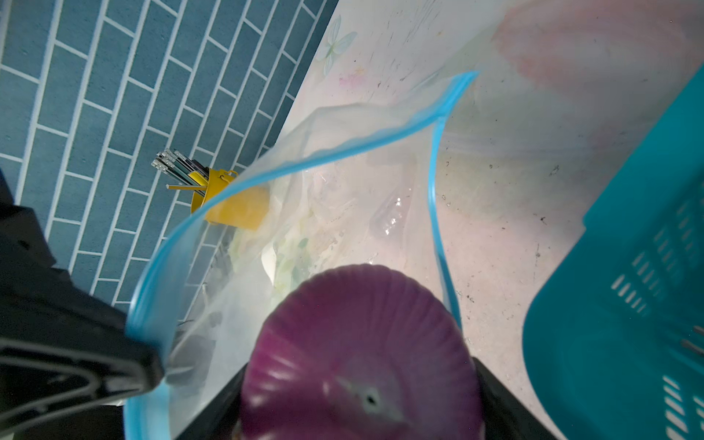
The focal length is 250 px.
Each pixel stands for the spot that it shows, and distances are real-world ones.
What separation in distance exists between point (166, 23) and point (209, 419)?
588 mm

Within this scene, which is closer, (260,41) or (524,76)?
(524,76)

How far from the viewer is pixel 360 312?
0.07 meters

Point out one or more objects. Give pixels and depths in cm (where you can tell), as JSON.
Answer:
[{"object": "onion", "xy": [362, 343], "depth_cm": 6.8}, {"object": "blue strip", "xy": [290, 168]}]

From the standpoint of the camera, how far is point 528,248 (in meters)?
0.20

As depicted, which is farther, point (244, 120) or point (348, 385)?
point (244, 120)

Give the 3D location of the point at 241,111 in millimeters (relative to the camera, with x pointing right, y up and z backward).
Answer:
(-255, 242, -541)

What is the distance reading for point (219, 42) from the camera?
1.533 feet

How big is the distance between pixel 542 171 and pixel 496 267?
0.08 metres

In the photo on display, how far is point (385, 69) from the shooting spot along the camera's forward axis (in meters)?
0.36

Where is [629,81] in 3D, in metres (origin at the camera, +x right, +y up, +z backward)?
(0.191, 0.099, -0.175)

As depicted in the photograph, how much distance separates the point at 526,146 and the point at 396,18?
28.3 centimetres

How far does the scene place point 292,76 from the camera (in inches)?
22.19

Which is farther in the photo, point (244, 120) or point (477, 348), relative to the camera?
point (244, 120)

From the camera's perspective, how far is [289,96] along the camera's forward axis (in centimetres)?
57.9

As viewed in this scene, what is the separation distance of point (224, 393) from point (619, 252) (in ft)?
0.47

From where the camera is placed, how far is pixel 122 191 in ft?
1.63

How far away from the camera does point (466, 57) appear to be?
0.27m
